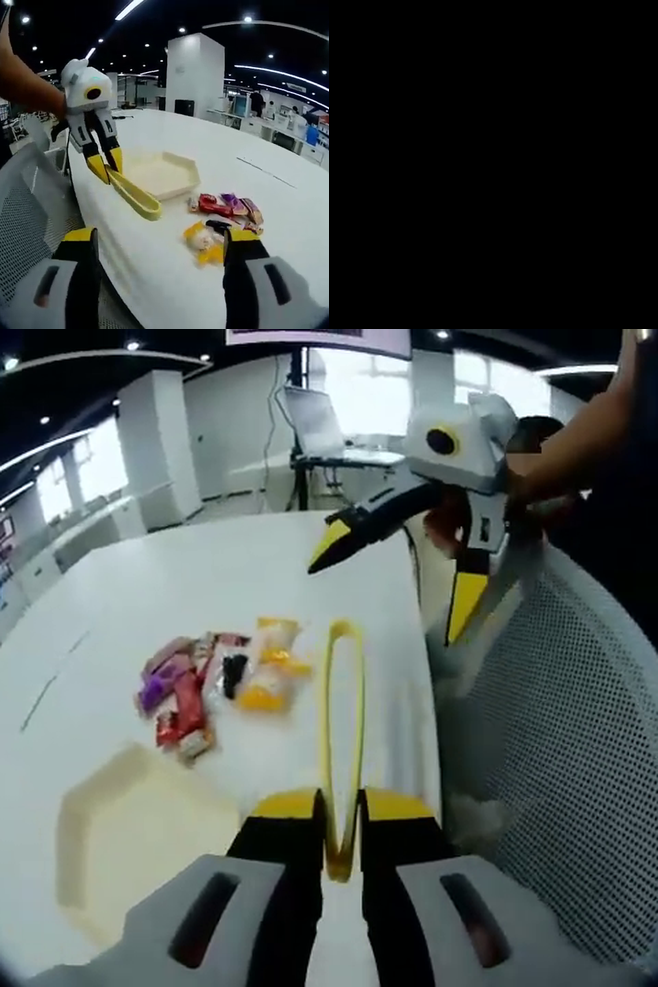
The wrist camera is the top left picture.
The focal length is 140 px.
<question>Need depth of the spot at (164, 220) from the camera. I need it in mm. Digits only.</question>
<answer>263</answer>
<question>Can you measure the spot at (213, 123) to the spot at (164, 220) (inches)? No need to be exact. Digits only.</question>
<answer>45</answer>
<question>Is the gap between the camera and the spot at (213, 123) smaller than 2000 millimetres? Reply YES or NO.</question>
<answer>YES</answer>
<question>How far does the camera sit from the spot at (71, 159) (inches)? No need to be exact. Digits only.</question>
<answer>18</answer>
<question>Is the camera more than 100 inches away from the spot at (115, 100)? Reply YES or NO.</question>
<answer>YES</answer>
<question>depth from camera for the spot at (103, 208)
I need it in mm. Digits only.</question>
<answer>276</answer>
